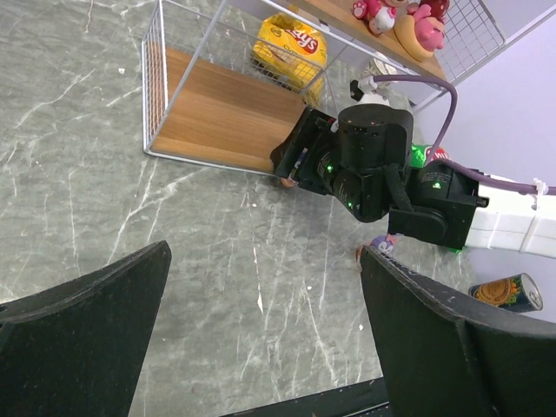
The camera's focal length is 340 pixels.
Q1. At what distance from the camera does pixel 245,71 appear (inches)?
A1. approx. 24.0 in

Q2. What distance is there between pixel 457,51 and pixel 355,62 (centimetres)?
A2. approx. 25.4 cm

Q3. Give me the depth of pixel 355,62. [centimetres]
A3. approx. 87.7 cm

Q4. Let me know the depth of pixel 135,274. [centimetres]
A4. approx. 11.6 cm

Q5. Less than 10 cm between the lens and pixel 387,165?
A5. nope

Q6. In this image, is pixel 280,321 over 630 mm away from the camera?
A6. nope

